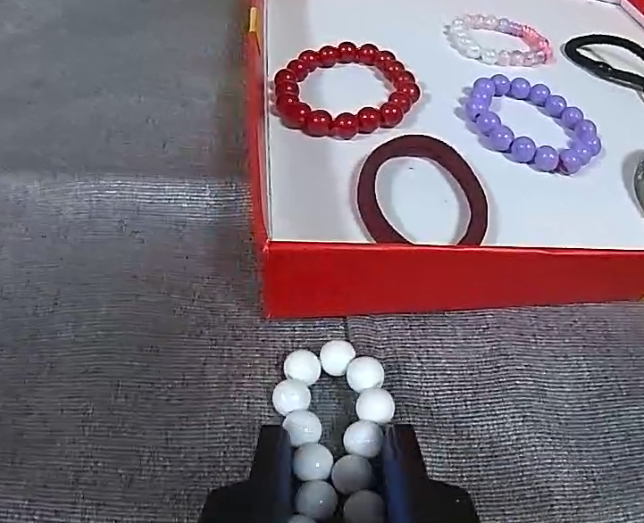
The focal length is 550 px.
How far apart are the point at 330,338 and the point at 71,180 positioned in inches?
4.46

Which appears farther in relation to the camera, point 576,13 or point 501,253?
point 576,13

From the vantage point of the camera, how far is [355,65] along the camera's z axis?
236mm

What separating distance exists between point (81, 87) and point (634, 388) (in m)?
0.249

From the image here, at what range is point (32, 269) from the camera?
159 millimetres

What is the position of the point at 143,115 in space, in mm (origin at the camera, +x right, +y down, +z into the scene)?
(-73, -61, 213)

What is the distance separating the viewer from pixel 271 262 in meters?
0.133

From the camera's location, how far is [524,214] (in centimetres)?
17.9

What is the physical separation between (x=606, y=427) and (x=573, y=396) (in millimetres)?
13

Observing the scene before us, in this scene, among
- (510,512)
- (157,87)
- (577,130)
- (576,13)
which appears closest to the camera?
(510,512)

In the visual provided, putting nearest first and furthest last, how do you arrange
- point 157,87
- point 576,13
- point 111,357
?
point 111,357 → point 157,87 → point 576,13

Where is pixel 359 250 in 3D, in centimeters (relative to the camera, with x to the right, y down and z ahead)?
(0.9, -0.3, 13.2)

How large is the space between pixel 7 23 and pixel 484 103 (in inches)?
10.97

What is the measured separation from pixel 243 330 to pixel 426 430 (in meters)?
0.056

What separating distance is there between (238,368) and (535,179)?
0.127 meters

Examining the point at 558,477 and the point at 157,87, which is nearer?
the point at 558,477

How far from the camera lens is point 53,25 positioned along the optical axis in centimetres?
27.0

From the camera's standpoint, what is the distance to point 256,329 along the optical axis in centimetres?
15.0

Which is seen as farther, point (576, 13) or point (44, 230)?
point (576, 13)

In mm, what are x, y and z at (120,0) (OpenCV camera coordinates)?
(-121, -159, 288)

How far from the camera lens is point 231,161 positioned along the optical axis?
0.645ft

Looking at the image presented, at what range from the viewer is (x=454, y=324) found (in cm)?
15.4

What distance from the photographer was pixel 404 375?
142mm
